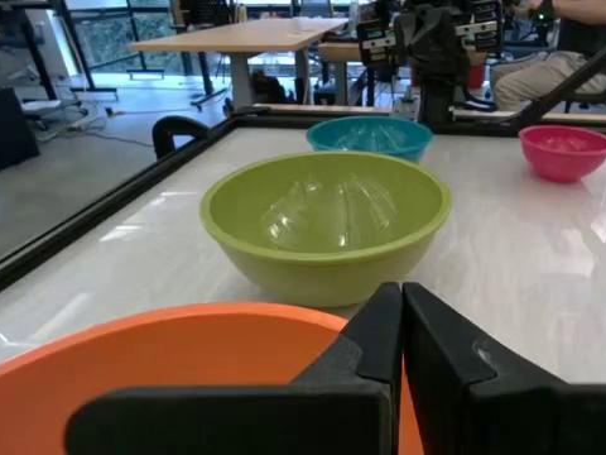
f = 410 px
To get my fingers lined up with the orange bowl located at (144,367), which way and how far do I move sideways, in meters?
Left by 0.119 m
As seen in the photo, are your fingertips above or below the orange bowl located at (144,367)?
Above
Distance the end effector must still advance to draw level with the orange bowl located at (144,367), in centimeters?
7.1 cm
